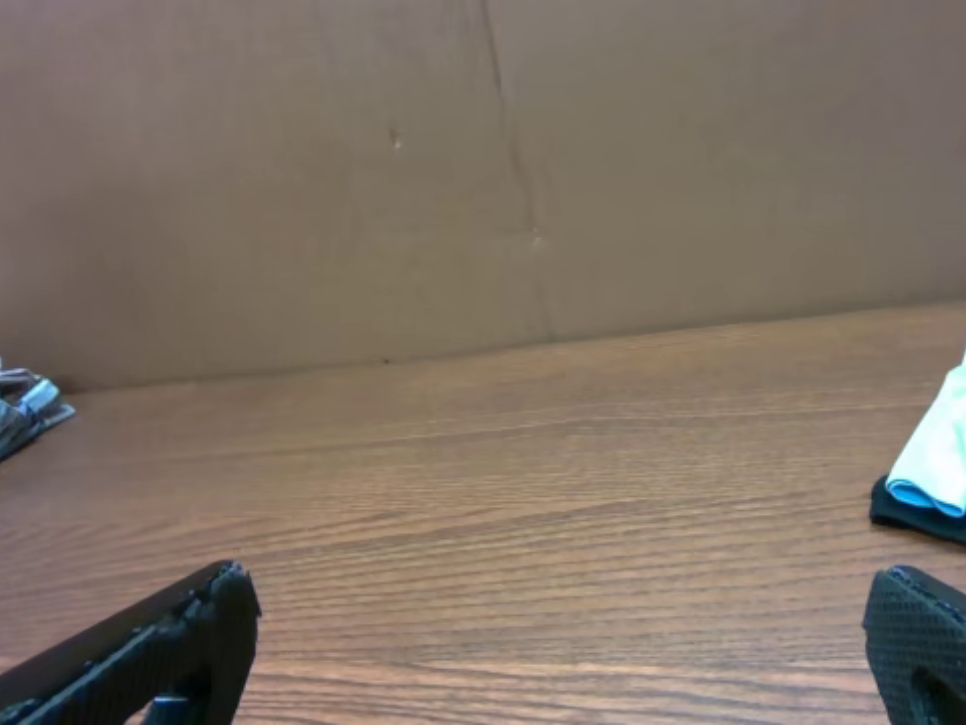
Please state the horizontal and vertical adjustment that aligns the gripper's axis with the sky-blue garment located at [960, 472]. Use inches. You'd move 8.2 in right and 4.9 in down.
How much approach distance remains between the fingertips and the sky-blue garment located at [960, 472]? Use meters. About 0.215 m, forward only.
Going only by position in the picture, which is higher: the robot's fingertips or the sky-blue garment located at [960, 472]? In the picture, the sky-blue garment located at [960, 472] appears higher than the robot's fingertips.
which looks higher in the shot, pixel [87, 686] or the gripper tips In the shot, the gripper tips appear higher than pixel [87, 686].
